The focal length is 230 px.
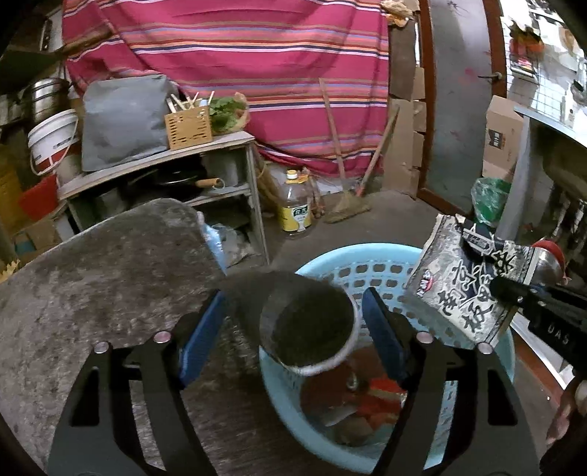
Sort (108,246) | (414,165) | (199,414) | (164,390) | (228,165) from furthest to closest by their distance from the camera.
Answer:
(414,165) → (228,165) → (108,246) → (199,414) → (164,390)

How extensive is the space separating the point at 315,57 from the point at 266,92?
13.64 inches

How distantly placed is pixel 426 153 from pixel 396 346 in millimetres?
1588

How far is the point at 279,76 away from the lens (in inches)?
37.36

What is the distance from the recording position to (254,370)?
160mm

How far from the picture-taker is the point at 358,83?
1108 mm

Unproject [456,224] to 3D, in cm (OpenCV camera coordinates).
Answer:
(15.3, -1.2, 17.6)

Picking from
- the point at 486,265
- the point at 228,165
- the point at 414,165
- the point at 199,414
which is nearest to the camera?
the point at 199,414

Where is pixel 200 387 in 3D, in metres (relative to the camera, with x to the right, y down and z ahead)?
(-0.070, 0.113, 0.136)

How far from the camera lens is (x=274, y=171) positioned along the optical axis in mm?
1214

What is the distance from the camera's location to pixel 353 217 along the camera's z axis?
1.303 metres

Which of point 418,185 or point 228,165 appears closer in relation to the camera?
point 228,165

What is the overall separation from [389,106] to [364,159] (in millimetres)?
431

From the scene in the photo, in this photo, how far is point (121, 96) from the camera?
0.520 m

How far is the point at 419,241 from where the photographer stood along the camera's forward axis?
1.103 meters

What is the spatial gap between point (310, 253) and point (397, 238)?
478 millimetres

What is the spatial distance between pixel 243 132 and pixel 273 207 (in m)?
0.458

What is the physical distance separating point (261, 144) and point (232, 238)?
519 mm

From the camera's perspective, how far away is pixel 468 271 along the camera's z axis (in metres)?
0.156

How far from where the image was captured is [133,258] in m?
0.276

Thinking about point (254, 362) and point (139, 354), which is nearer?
point (139, 354)

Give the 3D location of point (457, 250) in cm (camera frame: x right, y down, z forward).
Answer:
(14.9, 1.2, 16.9)

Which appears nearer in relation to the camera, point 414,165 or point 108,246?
point 108,246
